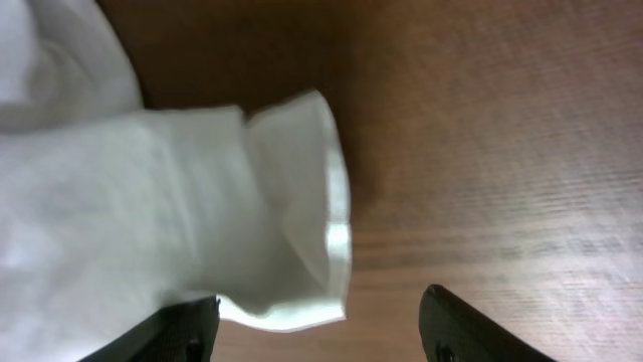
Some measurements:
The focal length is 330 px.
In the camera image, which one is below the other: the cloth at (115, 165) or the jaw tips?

the jaw tips

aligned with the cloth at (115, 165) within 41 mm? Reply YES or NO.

NO

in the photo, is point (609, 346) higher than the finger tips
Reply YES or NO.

NO

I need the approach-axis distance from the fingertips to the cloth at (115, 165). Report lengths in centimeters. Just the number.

5.2

